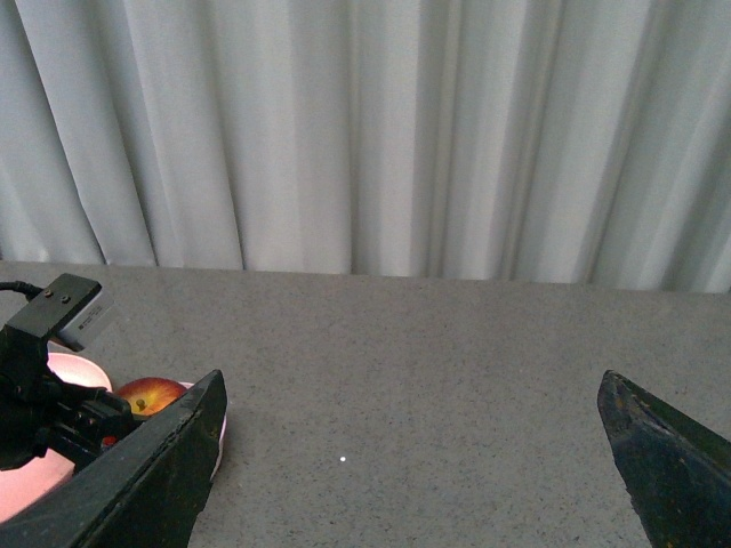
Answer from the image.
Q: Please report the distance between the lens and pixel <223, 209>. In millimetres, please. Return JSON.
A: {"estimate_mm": 675}
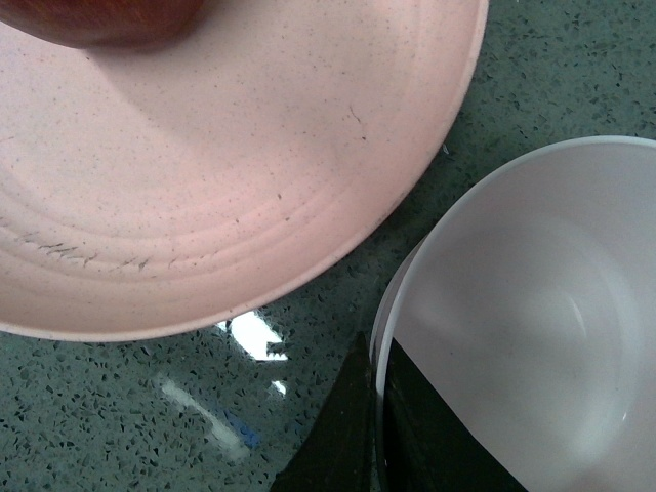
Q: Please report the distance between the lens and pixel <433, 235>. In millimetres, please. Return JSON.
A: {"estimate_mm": 89}
